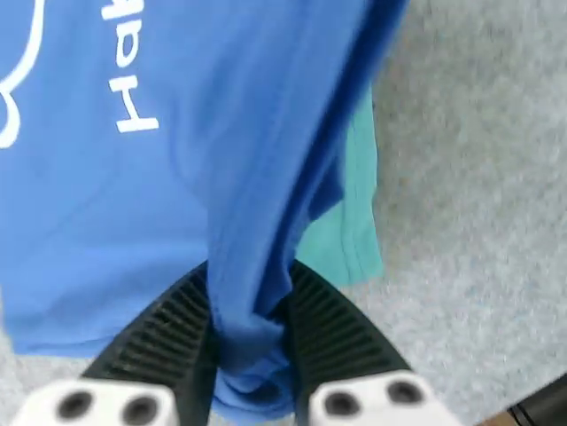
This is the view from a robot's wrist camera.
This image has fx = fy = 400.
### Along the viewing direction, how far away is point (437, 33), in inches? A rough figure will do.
8 inches

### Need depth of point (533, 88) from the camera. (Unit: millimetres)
218 millimetres

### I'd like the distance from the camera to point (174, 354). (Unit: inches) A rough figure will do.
3 inches

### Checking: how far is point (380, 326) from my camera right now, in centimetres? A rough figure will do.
26 centimetres

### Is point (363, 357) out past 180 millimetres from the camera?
no

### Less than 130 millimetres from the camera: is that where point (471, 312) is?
no

